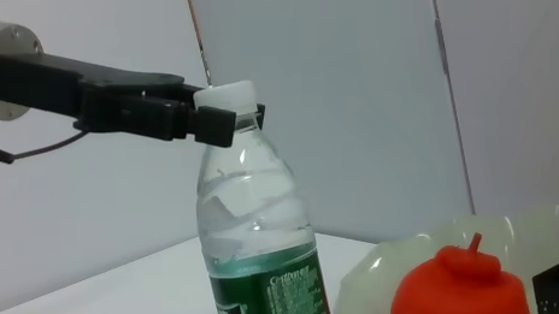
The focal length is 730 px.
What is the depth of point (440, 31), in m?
0.60
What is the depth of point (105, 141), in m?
0.88
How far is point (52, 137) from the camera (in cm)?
84.9
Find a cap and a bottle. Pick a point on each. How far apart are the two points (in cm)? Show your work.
Cap: pixel (236, 96), depth ~ 40.8 cm
Bottle: pixel (258, 241), depth ~ 41.0 cm
Difference across the image ~ 8.2 cm
Depth difference = 41.0 - 40.8 = 0.2 cm
Total distance = sqrt(difference across the image**2 + depth difference**2) = sqrt(8.2**2 + 0.2**2) = 8.2 cm
